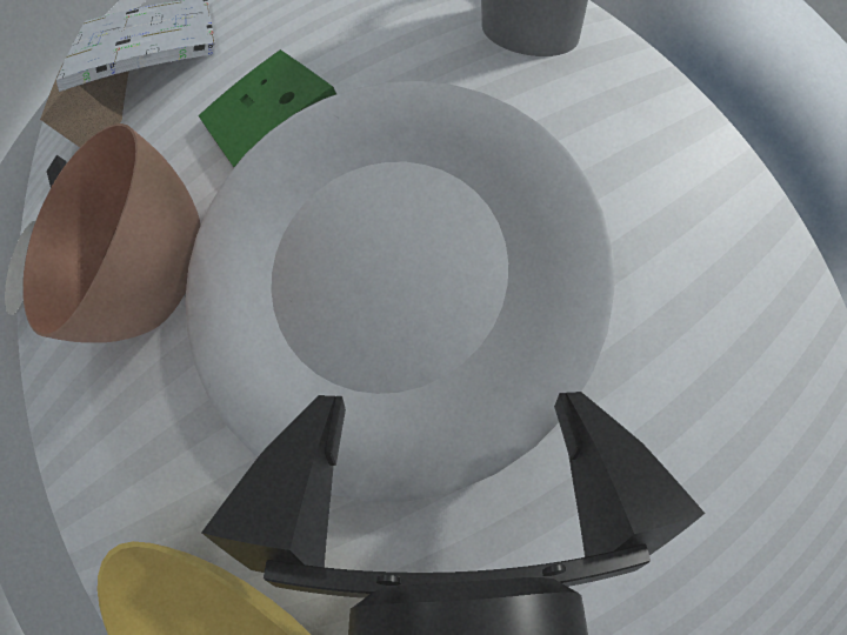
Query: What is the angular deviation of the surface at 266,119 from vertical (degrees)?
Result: Around 90 degrees.
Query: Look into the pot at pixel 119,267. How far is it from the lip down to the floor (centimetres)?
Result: Around 6.6 centimetres.
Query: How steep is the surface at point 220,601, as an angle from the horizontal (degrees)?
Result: Around 3 degrees.
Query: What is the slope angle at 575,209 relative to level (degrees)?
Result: Around 25 degrees.
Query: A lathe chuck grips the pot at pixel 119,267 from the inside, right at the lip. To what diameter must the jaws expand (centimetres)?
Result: Around 12.7 centimetres.
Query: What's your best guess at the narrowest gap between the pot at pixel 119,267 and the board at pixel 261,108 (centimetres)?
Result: Around 3.2 centimetres.
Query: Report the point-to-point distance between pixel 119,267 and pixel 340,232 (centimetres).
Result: Around 11.5 centimetres.
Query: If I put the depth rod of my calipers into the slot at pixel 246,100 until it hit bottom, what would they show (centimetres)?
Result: Around 0.3 centimetres.
